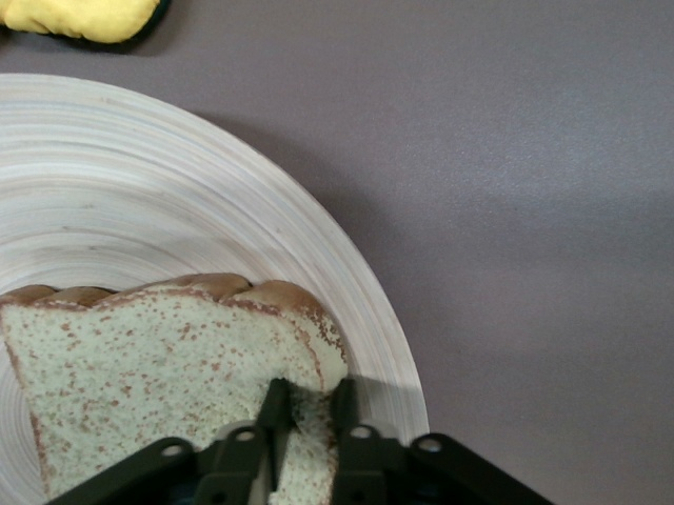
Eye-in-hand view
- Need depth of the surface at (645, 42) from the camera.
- Approximately 16.6 centimetres.
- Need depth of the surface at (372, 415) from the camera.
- Approximately 15.4 centimetres.
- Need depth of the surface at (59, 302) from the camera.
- Approximately 16.0 centimetres.
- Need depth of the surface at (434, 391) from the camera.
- Approximately 19.1 centimetres.
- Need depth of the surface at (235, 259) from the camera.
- Approximately 15.9 centimetres.
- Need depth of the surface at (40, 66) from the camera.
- Approximately 17.5 centimetres.
